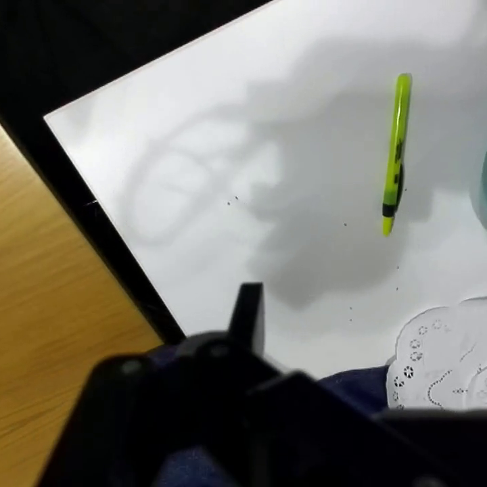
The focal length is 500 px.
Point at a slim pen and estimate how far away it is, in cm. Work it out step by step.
Position in the image: (396, 155)
Edge pixels: (388, 235), (406, 74)
Apparent span = √((406 − 388)² + (235 − 74)²) = 162 px
Real span ≈ 15.7 cm
Distance = focal length × real span / apparent span = 500 × 15.7 / 162 = 48.5 cm
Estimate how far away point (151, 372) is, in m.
0.107
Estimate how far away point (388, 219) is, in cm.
50.4
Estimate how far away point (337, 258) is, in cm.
52.3
